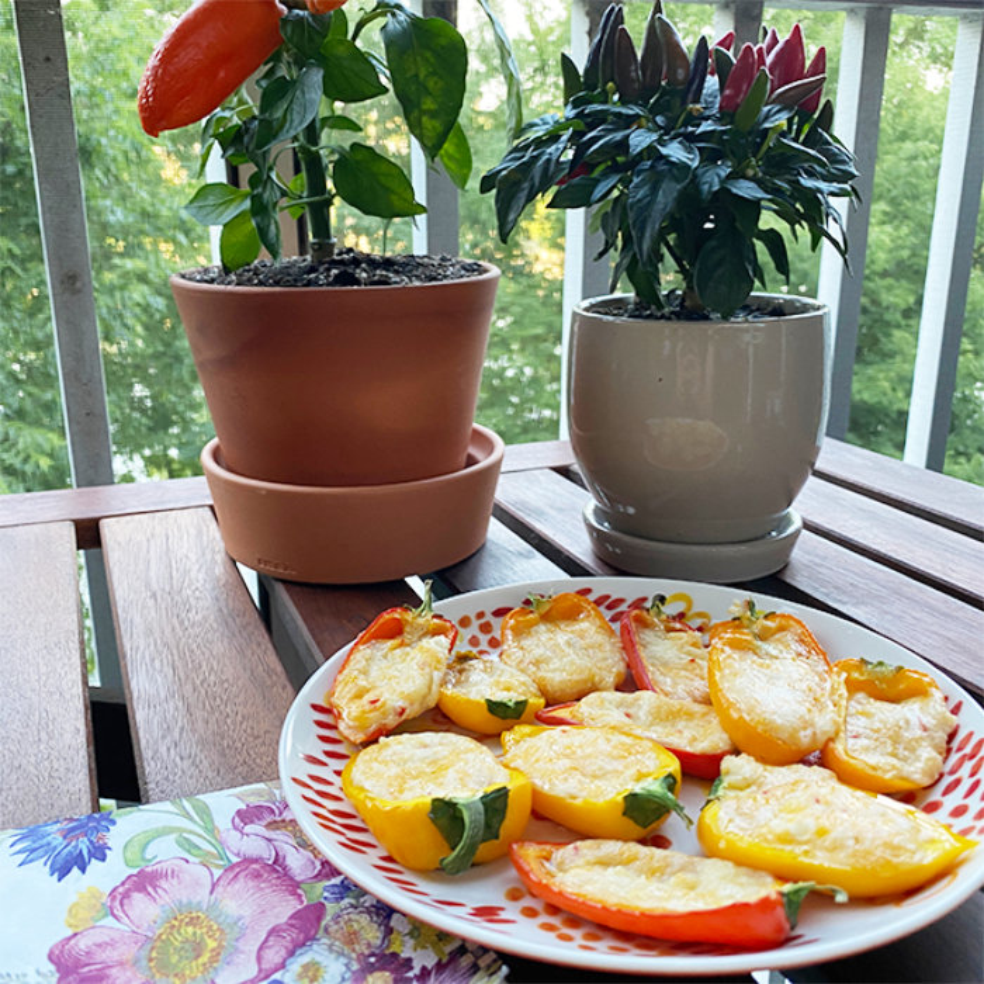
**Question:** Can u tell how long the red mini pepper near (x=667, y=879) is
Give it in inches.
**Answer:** 3.8 in.

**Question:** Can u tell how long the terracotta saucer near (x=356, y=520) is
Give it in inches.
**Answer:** 5.0 in.

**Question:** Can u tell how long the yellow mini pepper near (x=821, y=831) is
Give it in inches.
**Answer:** 3.0 in.

